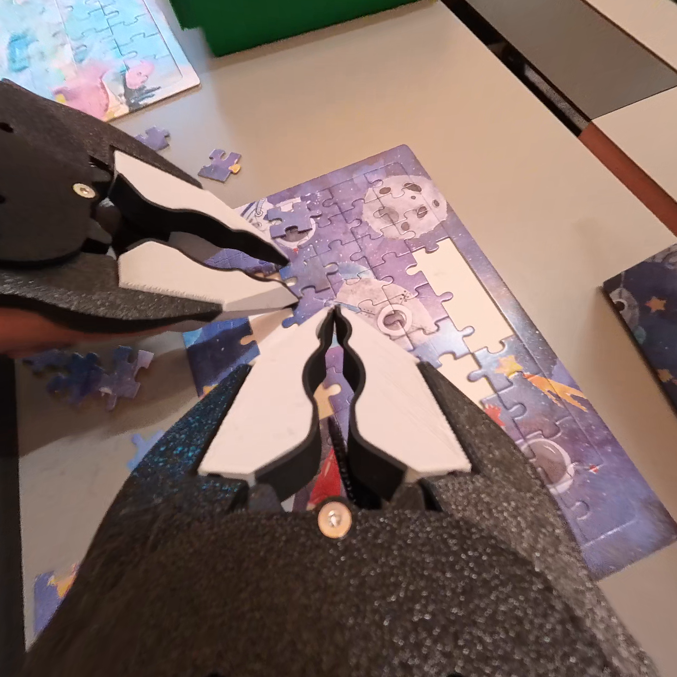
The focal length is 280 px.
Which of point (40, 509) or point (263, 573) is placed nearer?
point (263, 573)

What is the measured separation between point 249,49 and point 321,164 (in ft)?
0.59

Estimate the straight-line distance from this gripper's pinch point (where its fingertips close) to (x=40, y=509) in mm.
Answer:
211

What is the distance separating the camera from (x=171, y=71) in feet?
0.95

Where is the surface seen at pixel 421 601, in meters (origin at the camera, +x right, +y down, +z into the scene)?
(0.012, 0.039, 0.042)

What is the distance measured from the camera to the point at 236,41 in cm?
28.5

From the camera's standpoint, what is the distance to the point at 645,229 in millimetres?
198

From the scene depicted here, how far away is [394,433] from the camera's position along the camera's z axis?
0.236ft

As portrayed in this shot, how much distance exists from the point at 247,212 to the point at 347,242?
0.09m

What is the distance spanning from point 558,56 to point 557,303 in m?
0.25

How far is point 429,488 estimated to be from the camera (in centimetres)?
6.0

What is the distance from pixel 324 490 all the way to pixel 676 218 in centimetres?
30.1

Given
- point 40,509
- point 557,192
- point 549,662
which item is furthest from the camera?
point 557,192

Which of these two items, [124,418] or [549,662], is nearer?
[549,662]

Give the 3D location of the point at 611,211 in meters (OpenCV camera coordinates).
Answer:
(0.196, -0.091, 0.204)

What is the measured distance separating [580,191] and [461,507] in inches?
10.28

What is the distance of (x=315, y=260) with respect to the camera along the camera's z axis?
209mm

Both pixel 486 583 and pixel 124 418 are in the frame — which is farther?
pixel 124 418

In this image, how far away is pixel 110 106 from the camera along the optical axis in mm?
277

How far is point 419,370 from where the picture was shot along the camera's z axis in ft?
0.30

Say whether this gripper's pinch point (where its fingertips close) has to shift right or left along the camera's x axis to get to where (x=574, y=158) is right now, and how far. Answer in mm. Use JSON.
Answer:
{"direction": "right", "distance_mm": 184}

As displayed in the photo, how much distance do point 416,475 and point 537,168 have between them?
0.26m

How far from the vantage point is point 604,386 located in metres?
0.17

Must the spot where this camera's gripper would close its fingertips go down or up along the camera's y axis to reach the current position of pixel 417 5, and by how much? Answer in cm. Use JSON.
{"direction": "up", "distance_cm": 33.1}

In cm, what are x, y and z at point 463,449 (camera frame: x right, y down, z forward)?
(3.0, 2.7, 6.8)

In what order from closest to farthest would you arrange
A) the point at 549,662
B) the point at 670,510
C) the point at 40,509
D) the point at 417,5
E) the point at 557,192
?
the point at 549,662 → the point at 670,510 → the point at 40,509 → the point at 557,192 → the point at 417,5

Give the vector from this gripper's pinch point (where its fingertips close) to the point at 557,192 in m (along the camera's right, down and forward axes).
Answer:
(0.164, -0.094, 0.060)
